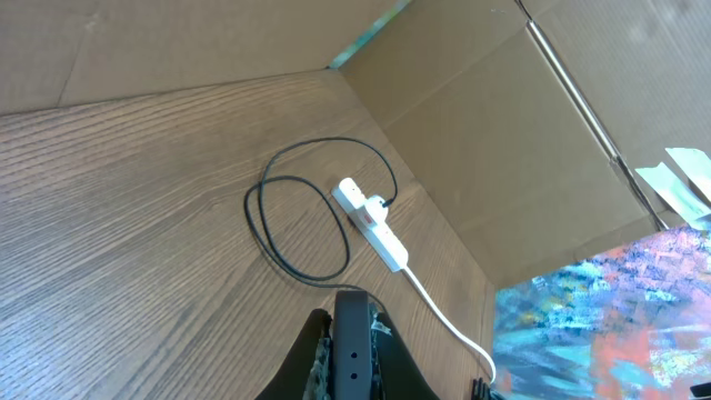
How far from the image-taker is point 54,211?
1.107ft

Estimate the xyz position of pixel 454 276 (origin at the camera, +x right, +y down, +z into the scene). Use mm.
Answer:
(251, 193, 921)

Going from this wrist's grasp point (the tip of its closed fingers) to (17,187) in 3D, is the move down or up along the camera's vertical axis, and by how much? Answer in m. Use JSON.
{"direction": "up", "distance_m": 0.046}

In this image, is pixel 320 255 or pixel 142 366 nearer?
pixel 142 366

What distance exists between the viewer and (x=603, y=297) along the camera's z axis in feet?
3.270

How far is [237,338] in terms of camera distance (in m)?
0.409

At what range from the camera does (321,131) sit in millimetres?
777

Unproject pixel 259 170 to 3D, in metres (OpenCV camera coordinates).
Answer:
(-0.154, -0.048, 0.574)

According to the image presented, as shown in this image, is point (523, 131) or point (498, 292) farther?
point (498, 292)

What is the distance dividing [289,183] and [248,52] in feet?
0.724

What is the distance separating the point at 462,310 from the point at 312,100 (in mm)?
603

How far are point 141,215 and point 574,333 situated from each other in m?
1.174

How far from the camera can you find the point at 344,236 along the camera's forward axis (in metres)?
0.656

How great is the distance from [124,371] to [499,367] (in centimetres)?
116.8

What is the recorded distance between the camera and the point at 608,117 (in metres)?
0.824

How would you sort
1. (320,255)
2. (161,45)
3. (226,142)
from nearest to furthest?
(161,45), (226,142), (320,255)

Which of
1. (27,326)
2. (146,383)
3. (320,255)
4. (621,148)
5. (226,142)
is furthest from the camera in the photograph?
(621,148)

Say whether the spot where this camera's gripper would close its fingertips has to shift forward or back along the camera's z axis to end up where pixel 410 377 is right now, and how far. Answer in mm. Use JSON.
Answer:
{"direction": "back", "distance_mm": 34}

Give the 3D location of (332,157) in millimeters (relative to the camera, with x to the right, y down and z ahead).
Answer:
(-50, -91, 760)

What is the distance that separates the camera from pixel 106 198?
0.377m

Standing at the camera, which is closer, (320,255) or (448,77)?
(320,255)

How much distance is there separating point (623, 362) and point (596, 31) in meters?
0.906

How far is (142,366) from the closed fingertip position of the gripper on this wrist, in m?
0.327

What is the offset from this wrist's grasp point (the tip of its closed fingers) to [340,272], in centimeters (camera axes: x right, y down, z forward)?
(-2.6, 8.6, 50.3)

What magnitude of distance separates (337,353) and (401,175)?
3.001 ft

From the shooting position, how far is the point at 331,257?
60.1 cm

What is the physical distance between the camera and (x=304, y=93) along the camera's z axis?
80.3cm
